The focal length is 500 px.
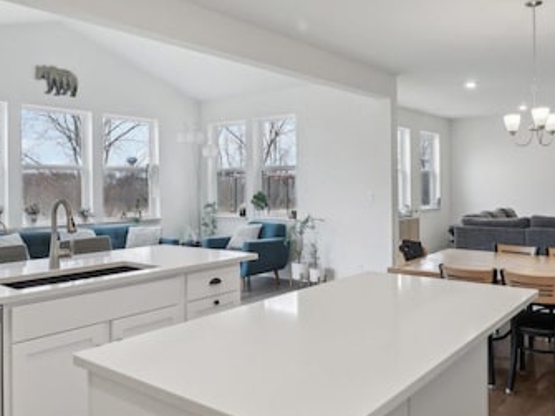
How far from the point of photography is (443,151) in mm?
9619

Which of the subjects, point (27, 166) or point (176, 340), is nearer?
point (176, 340)

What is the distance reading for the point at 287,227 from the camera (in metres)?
7.27

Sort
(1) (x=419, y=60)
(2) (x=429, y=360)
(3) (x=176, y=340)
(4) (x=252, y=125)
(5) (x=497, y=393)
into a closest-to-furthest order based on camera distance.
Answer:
(2) (x=429, y=360), (3) (x=176, y=340), (5) (x=497, y=393), (1) (x=419, y=60), (4) (x=252, y=125)

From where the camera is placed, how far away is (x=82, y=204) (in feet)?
24.5

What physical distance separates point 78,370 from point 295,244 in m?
4.83

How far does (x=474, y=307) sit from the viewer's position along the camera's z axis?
182cm

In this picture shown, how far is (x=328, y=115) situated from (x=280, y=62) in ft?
8.15

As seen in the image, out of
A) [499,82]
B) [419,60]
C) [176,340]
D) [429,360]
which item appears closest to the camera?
[429,360]

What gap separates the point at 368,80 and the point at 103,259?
3.45m

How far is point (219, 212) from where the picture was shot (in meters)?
8.58

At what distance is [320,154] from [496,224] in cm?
253

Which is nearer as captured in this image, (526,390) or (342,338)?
(342,338)

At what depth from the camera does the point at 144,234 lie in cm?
730

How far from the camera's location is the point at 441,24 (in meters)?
3.92

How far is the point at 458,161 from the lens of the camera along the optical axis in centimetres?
972

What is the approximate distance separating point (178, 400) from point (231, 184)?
7.34 meters

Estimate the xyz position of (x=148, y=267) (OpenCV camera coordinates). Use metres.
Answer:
(-0.73, 0.35, 3.08)

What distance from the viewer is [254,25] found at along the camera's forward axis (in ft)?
13.5

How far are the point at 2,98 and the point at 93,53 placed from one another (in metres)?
1.41

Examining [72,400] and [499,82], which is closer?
[72,400]

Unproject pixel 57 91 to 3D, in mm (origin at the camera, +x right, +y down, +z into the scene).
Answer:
(-2251, -1218, 5556)

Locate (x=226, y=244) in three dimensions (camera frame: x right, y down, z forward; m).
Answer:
(-0.71, 0.53, 7.59)
